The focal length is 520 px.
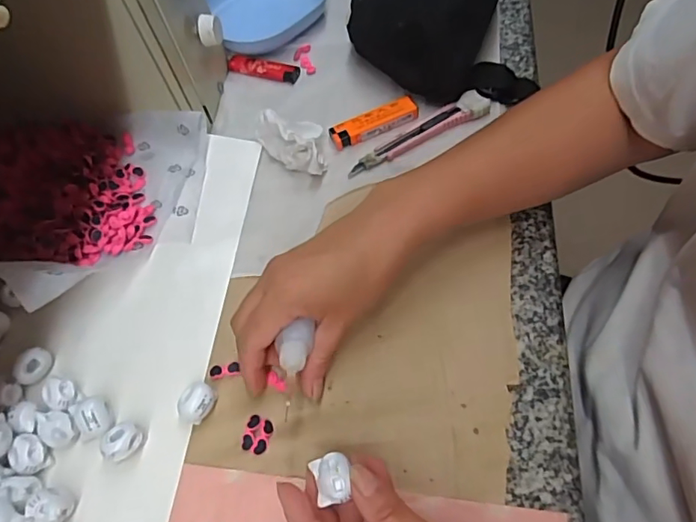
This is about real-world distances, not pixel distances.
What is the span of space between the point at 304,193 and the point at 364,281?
0.138 m

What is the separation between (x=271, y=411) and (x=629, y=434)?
0.234 meters

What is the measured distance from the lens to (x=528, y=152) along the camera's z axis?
0.348 meters

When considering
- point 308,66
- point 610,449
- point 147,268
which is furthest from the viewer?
point 308,66

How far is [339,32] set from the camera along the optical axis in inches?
21.04

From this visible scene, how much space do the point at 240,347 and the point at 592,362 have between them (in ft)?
0.834

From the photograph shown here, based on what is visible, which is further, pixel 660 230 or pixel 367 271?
pixel 660 230

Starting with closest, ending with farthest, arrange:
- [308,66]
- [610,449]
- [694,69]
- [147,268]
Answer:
[694,69], [610,449], [147,268], [308,66]

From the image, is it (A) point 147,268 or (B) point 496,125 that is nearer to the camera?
(B) point 496,125

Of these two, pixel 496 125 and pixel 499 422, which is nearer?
pixel 499 422

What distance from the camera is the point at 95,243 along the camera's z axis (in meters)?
0.406

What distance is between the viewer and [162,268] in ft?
1.328

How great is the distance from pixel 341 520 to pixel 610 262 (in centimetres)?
32.6

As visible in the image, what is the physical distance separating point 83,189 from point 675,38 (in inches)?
17.05

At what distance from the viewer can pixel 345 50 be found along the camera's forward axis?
52.1cm

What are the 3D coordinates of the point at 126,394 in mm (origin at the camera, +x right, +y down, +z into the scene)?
(-157, 94, 364)

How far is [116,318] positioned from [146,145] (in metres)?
0.163

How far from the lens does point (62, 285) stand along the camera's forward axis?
344 millimetres

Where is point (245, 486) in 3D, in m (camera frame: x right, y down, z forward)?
(-0.066, 0.144, 0.330)

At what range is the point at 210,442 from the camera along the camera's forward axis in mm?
346

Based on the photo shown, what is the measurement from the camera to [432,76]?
1.520 ft

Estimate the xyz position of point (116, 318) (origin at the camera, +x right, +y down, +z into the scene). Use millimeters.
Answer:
(-175, 43, 389)

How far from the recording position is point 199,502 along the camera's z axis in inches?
12.95
